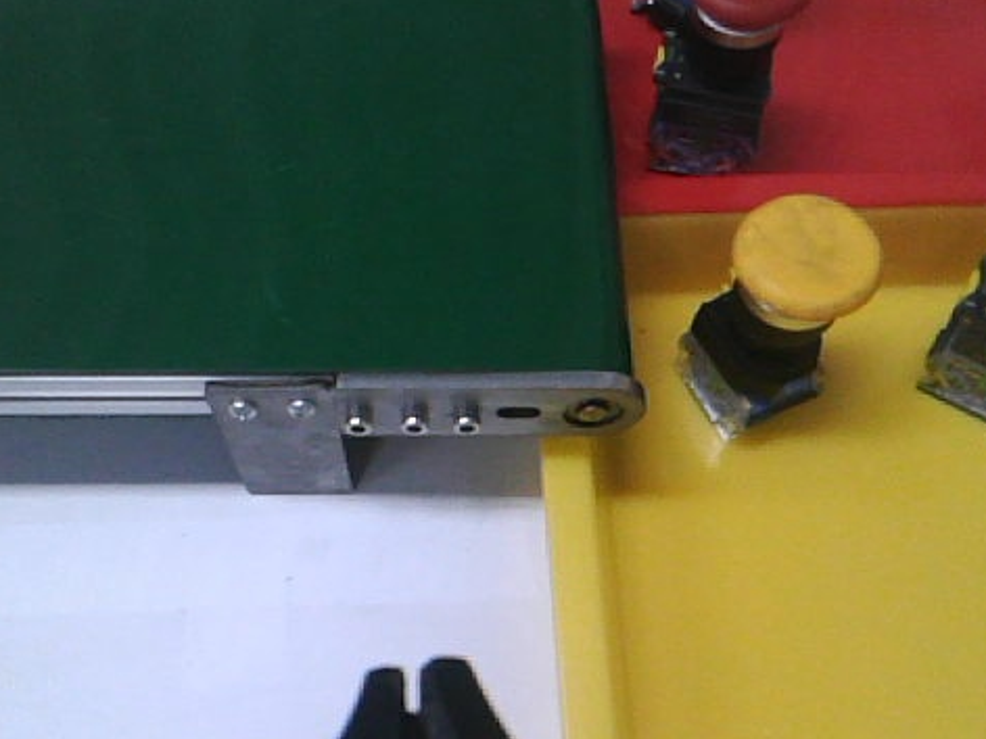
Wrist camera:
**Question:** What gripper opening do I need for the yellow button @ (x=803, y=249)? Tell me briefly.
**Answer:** 38 millimetres wide.

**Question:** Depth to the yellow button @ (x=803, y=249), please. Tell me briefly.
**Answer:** Maybe 271 millimetres.

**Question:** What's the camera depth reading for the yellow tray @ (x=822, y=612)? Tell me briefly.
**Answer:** Close to 308 millimetres.

